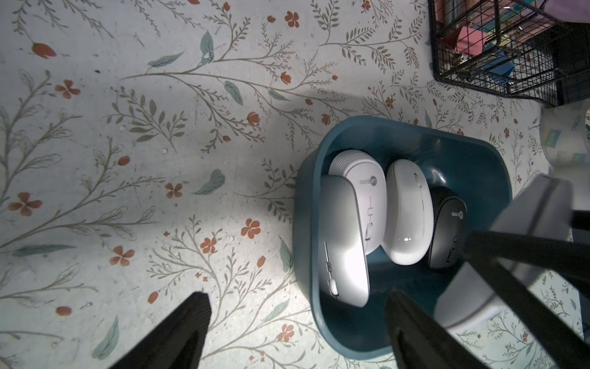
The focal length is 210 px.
### In 3D, how far are the fingertips from the small white mouse near (410, 214)? No need to be exact.
The distance separating the small white mouse near (410, 214) from the fingertips is 7 inches.

### Distance from the end of the fingers to the dark teal storage box near (462, 163), please. No need to be exact.
The dark teal storage box near (462, 163) lies roughly 10 inches from the fingertips.

### In a straight line, how far is the silver mouse near (343, 260) from the fingertips? No need to be exact.
The gap between the jaw tips and the silver mouse near (343, 260) is about 3 inches.

